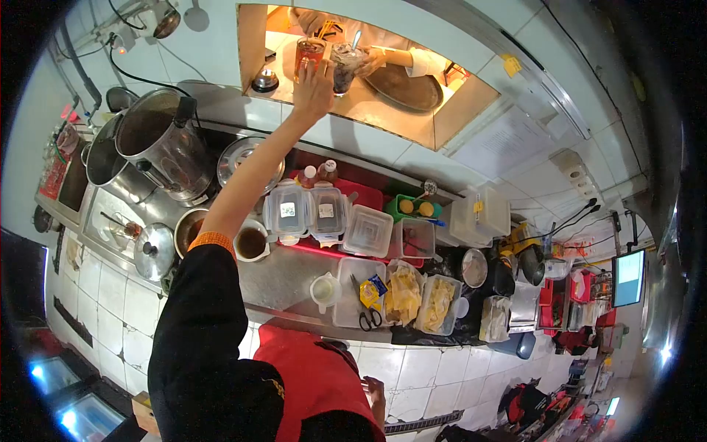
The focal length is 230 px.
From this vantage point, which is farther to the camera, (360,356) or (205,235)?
(360,356)

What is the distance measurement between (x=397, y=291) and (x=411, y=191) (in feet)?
1.208

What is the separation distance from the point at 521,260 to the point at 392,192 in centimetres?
72.2

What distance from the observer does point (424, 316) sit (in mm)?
793

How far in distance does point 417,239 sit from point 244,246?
2.005 feet

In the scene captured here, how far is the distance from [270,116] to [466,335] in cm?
119.5

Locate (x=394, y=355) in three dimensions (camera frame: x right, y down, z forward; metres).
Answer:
(0.370, 1.078, 1.587)

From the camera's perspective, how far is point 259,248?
0.610 meters

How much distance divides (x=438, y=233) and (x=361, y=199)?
32.9cm

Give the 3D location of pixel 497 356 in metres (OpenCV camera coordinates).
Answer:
(1.762, 1.590, 1.915)

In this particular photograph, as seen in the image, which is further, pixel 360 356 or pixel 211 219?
pixel 360 356

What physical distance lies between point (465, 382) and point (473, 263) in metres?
1.778

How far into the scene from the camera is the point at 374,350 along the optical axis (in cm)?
153.8

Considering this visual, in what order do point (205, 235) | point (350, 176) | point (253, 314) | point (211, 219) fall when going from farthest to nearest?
point (350, 176), point (253, 314), point (211, 219), point (205, 235)

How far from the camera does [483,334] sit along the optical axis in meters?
0.842

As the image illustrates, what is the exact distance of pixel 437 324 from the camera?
84.2 cm

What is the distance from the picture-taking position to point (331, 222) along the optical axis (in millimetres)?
642

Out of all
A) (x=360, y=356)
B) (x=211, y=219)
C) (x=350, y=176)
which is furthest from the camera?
(x=360, y=356)

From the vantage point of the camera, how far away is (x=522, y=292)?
3.384ft

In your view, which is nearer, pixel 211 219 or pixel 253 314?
pixel 211 219

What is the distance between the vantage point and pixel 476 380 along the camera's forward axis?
1.757m

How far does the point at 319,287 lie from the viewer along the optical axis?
73.5 centimetres

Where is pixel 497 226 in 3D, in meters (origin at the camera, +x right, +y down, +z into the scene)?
(0.479, 0.013, 0.622)
